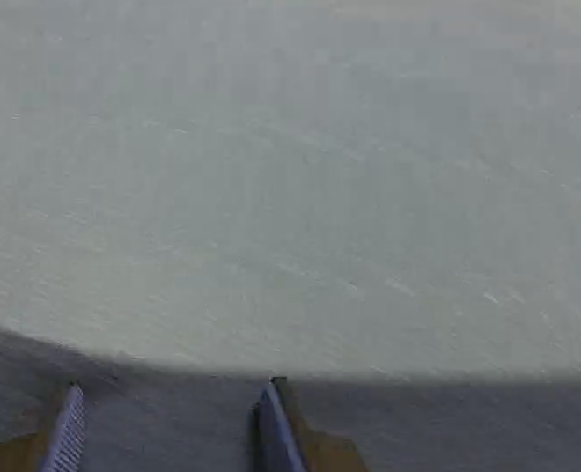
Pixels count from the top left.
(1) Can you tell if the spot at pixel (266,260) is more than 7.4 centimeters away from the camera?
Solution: Yes
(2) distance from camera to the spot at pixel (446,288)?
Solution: Approximately 18.4 centimeters
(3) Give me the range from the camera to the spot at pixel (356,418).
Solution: Approximately 14.4 centimeters
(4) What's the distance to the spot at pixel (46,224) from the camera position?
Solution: Approximately 17.7 centimeters
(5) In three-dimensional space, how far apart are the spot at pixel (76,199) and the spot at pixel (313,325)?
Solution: Approximately 9.7 centimeters
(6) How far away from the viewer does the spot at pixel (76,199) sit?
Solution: Approximately 18.7 centimeters
